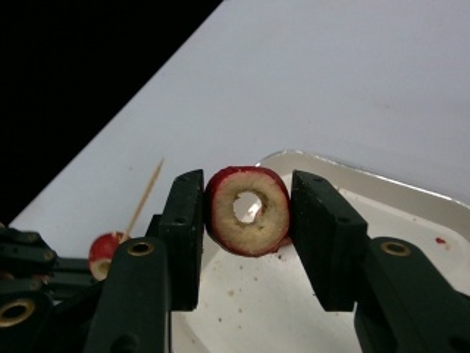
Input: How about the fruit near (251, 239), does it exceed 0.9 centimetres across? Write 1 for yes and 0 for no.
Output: 1
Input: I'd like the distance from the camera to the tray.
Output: ~18.6 centimetres.
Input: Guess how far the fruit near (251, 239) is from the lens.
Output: ~8.1 centimetres.
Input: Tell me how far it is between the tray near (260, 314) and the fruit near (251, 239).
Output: ~12.4 centimetres.
